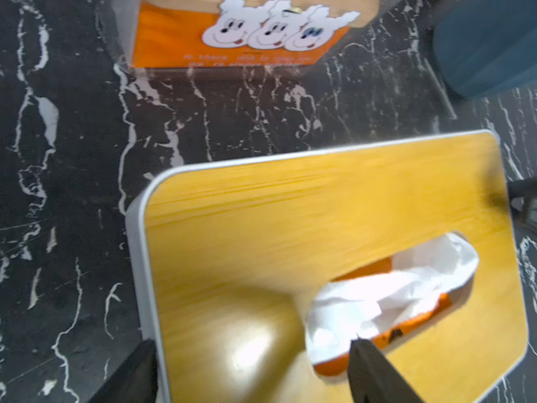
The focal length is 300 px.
Q1. What's the left/right, up/down, in/out move that gets the jaws onto the tissue box seen at (245, 232)?
A1. 4mm left / 28mm up / 23mm forward.

Q2. Distance, please: fingertips to the tissue paper seen at (376, 306).
A2. ~56mm.

